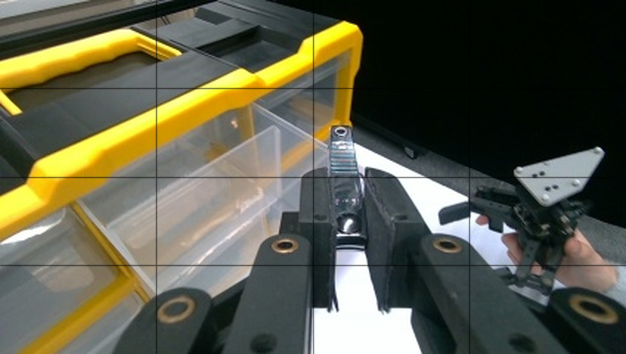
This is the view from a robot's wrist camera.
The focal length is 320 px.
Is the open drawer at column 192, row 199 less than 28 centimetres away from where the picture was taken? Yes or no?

Yes

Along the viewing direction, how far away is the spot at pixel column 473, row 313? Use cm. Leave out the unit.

5.1

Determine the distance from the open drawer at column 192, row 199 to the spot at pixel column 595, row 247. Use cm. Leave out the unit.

156.7

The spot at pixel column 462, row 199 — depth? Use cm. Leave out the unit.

55.9

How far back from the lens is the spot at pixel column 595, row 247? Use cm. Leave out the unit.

121.9

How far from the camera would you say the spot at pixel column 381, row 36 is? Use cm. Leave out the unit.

134.0

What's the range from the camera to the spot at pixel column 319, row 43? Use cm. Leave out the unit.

25.5

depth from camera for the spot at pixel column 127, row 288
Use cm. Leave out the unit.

21.1

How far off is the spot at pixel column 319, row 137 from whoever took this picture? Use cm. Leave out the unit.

33.2

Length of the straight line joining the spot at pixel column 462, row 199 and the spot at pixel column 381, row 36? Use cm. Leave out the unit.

100.6

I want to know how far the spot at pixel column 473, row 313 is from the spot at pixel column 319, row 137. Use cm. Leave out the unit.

28.9

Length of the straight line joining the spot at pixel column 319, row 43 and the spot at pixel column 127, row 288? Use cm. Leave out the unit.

22.6

